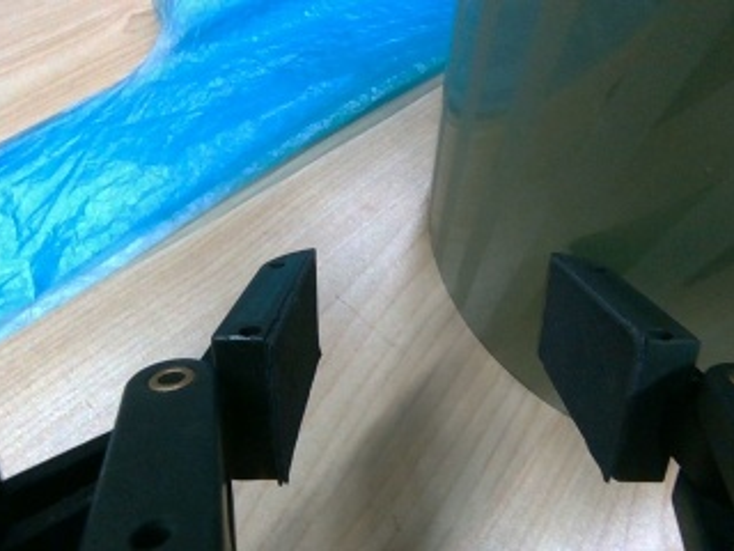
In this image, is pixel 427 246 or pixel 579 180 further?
pixel 427 246

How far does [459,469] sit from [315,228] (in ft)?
0.306

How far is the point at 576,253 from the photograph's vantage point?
0.097 meters

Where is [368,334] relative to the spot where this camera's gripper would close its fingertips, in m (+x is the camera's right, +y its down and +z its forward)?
(-0.013, 0.011, 0.047)

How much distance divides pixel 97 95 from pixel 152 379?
17.8 cm

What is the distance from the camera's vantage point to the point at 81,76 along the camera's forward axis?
0.685ft

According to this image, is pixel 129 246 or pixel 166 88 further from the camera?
pixel 166 88

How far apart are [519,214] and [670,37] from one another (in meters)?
0.045

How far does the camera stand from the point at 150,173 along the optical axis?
0.186m

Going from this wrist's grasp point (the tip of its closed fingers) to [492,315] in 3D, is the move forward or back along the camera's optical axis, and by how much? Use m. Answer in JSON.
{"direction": "forward", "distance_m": 0.032}

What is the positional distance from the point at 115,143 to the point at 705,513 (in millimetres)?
207

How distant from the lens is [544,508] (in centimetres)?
13.8

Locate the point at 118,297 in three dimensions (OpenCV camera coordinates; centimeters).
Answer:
(-7.9, 0.7, 16.1)

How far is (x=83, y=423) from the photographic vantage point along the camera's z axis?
142 millimetres

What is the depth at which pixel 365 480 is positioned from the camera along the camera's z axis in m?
0.139

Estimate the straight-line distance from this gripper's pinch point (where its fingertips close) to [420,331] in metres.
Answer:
0.051

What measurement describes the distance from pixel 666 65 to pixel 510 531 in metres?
0.121

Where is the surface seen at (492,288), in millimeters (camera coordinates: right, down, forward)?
(34, 3, 135)

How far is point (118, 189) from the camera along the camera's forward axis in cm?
18.2

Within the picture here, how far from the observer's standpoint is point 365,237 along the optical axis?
7.05 inches

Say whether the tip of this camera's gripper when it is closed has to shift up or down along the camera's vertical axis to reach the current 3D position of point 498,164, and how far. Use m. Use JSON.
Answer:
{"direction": "up", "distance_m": 0.030}

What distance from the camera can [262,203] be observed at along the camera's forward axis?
183mm

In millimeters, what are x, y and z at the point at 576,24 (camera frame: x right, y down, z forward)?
(30, -36, 70)

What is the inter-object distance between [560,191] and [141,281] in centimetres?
13.3

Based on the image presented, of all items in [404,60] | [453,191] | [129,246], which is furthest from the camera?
[404,60]

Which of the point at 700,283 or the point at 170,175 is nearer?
the point at 700,283

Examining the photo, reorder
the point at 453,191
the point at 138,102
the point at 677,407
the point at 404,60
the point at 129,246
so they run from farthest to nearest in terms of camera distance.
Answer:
the point at 404,60
the point at 138,102
the point at 129,246
the point at 453,191
the point at 677,407
